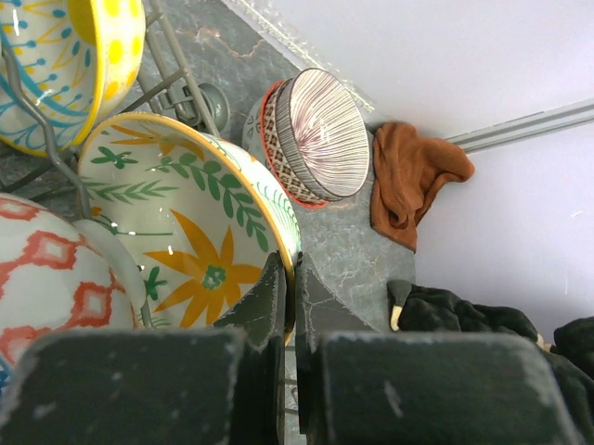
* **estimated depth of the point at column 298, row 155:** 10.7 inches
* **depth at the yellow bowl at column 74, row 56:** 7.5 inches
* **the red-diamond bowl at column 46, row 269 depth (from camera):** 4.1 inches
* **lens-to-point at column 45, row 311 distance:** 3.9 inches
* **camera depth of the floral bowl at column 176, row 232:** 8.1 inches
* **d(the floral bowl at column 176, row 232, the yellow bowl at column 74, row 56):** 4.2 inches
* **the point at column 496, row 62 camera distance:** 18.8 inches
* **lens-to-point at column 236, row 223 distance:** 7.5 inches
